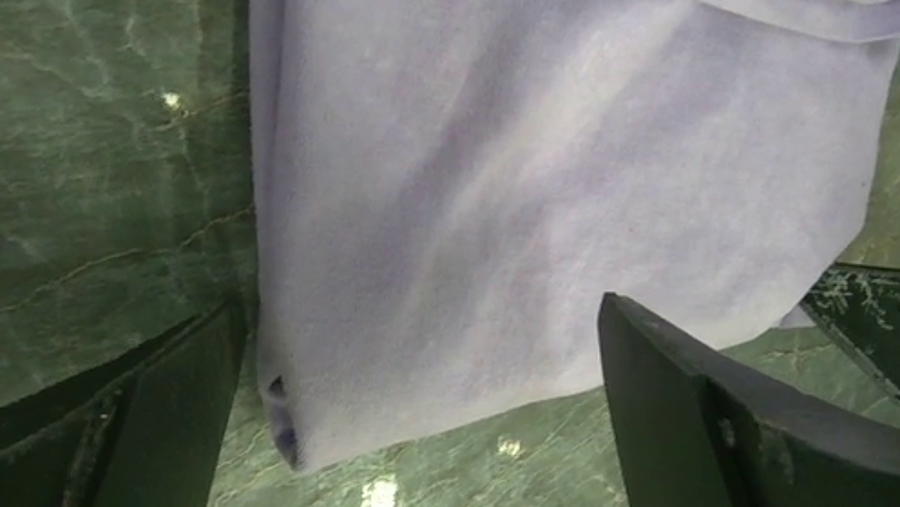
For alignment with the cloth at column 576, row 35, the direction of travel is right.
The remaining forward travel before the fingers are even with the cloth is 6.3 centimetres.
